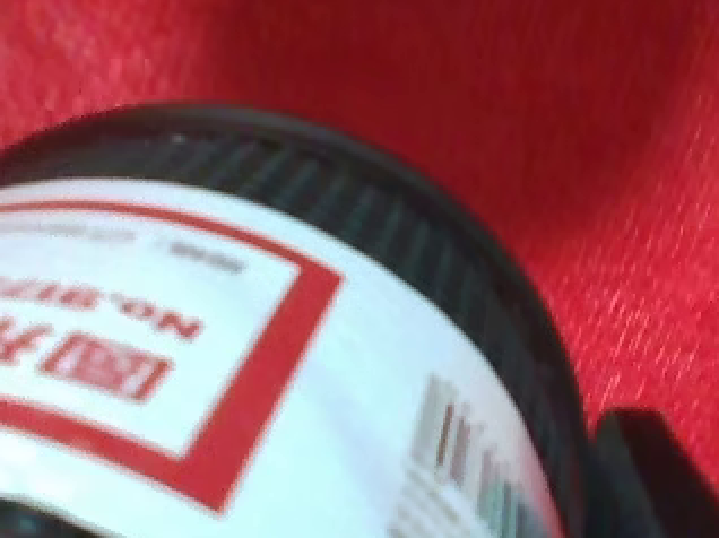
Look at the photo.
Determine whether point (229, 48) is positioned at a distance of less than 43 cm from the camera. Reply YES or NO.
YES

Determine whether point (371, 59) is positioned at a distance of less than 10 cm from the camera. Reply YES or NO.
NO

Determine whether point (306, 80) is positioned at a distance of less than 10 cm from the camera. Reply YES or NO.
NO

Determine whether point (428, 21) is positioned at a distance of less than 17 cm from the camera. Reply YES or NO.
NO

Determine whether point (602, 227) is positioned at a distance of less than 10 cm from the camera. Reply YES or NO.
NO

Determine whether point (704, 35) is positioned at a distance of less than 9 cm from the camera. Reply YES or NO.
NO

